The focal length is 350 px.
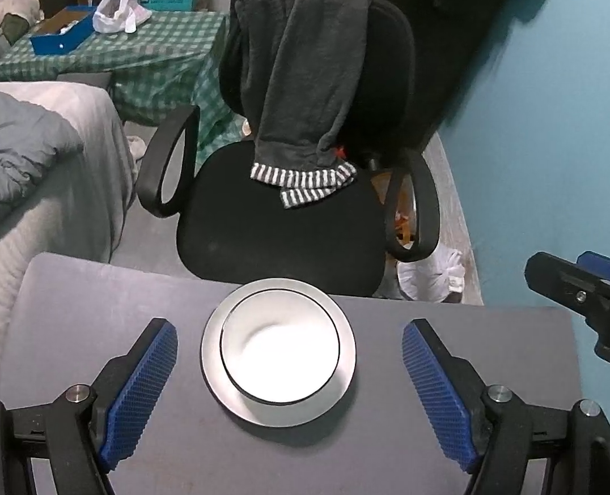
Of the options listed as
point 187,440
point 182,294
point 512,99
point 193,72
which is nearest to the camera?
point 187,440

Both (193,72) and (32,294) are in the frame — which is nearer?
(32,294)

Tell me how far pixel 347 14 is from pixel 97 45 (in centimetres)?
114.5

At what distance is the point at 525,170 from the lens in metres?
0.708

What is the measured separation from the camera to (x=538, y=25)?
585 mm

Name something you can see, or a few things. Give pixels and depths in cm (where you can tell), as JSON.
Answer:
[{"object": "bowl", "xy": [279, 346]}, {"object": "plate", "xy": [215, 373], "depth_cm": 34.9}, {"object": "grey table", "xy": [488, 339], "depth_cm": 48.5}, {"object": "chair", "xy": [284, 226], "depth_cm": 76.5}]

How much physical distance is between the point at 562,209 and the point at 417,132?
2.178 ft

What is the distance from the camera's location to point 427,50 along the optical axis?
33.07 inches

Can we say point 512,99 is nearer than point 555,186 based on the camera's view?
No

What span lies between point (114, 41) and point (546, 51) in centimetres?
154.9

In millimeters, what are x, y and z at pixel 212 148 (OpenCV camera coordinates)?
(-377, -406, 1356)

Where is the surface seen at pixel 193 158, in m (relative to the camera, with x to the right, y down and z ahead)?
(-0.264, -0.208, 0.775)

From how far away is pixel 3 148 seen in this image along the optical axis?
605mm

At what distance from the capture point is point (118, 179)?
1079 mm

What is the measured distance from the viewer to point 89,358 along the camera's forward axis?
0.357m

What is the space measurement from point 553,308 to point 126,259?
124.5 centimetres

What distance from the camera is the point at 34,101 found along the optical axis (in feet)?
2.577

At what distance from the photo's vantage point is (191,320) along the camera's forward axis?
41.5cm
